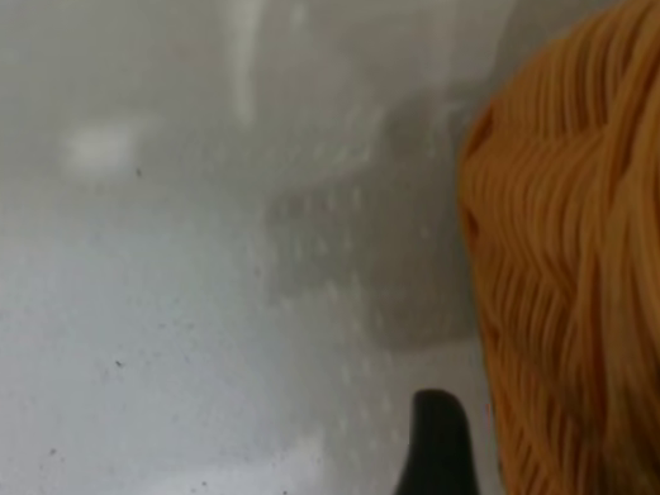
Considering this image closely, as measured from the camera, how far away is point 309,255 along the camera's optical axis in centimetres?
16.8

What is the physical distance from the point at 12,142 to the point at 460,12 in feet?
0.30

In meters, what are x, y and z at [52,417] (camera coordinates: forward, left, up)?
(0.156, 0.055, -0.034)

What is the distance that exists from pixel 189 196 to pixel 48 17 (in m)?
0.04

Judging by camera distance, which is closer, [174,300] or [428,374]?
[174,300]

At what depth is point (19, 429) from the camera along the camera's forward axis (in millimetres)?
154

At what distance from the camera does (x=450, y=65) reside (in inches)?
6.59

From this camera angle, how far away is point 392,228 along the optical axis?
0.17 meters

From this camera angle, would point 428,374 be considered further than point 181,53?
Yes

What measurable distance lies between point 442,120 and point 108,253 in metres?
0.08

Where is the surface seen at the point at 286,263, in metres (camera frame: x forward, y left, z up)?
(0.166, 0.009, -0.004)

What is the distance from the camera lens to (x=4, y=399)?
5.97 inches

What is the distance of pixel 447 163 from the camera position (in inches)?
6.79

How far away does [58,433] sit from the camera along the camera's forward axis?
0.16m

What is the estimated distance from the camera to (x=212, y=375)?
16.6 cm

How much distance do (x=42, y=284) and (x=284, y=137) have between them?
0.180ft

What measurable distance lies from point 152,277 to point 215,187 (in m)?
0.02

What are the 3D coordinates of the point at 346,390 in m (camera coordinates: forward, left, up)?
(0.180, -0.004, -0.034)

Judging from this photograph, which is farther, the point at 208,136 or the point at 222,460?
the point at 222,460

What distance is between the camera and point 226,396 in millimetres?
169

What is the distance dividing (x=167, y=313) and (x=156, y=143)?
0.114 feet
